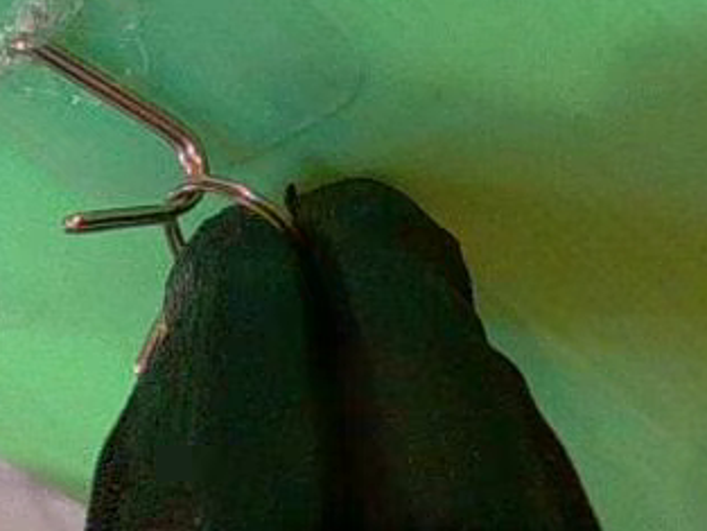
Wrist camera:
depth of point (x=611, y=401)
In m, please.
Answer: 0.122 metres
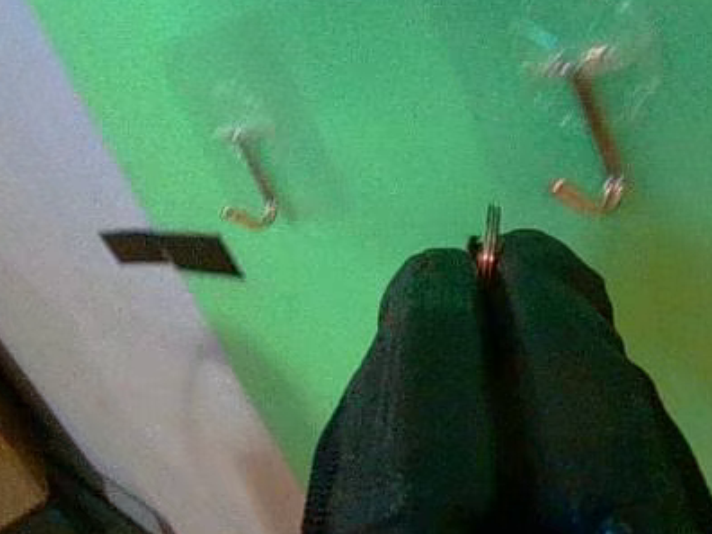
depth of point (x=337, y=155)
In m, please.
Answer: 0.168 metres
